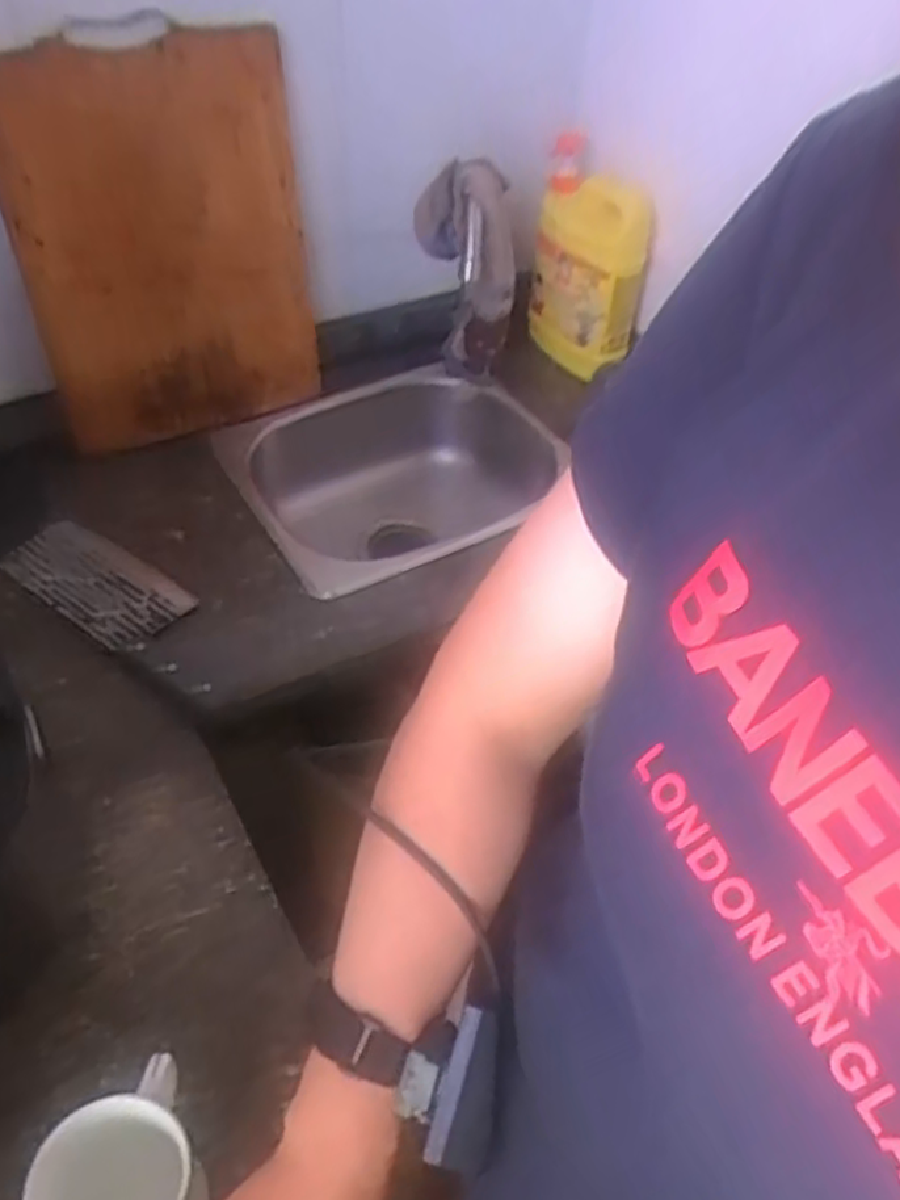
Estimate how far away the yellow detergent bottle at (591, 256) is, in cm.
108.1
